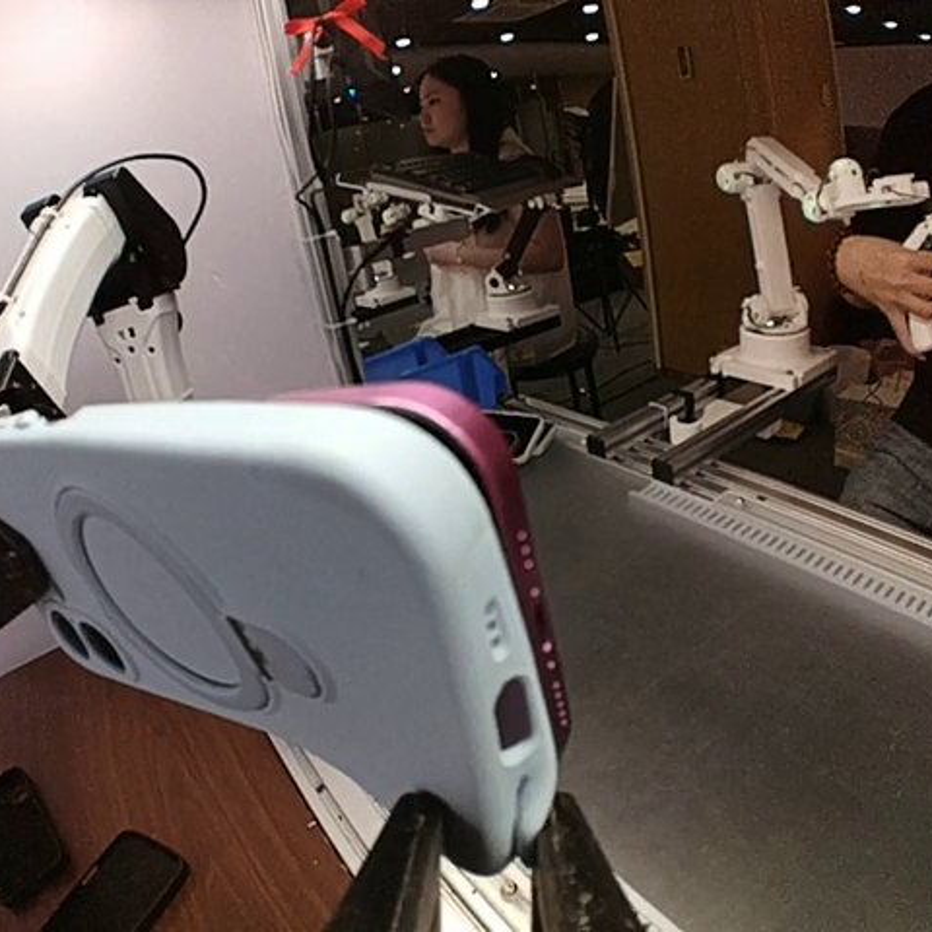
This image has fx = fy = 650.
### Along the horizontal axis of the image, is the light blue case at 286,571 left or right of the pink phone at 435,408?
Left.

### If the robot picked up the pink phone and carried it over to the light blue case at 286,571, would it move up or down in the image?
Down.

